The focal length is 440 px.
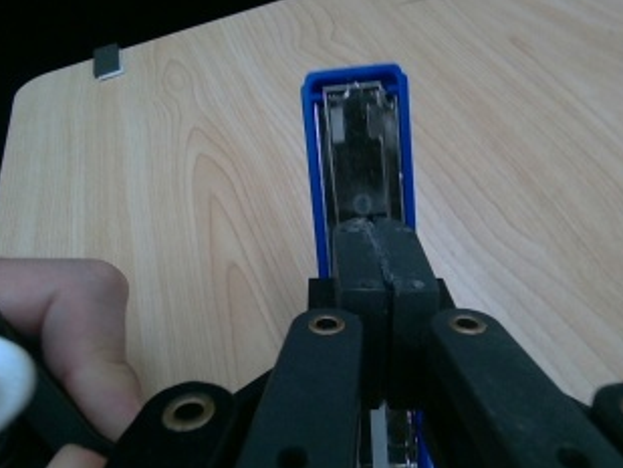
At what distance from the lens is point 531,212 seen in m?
0.200

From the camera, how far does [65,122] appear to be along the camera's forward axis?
319 millimetres

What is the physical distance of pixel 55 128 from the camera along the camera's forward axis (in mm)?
316

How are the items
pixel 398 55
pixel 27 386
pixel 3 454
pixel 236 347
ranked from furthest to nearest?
pixel 398 55 → pixel 236 347 → pixel 3 454 → pixel 27 386

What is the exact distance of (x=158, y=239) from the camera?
0.232 metres

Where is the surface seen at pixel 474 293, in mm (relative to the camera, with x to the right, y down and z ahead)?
(68, 25, 180)

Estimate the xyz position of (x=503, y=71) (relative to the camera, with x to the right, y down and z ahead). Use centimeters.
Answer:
(12.1, -10.3, 26.9)

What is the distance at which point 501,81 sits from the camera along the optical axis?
0.264 meters

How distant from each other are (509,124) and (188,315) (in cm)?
19.7

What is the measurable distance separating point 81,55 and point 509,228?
1.017 meters

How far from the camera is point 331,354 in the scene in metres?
0.063

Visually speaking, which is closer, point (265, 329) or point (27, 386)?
point (27, 386)

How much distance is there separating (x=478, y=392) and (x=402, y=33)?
31.5 cm

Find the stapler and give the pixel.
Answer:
(359,142)

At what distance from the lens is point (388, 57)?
300 mm

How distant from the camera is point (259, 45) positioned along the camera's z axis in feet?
1.119

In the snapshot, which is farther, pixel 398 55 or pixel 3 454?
pixel 398 55

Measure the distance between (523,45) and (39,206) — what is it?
0.321 m
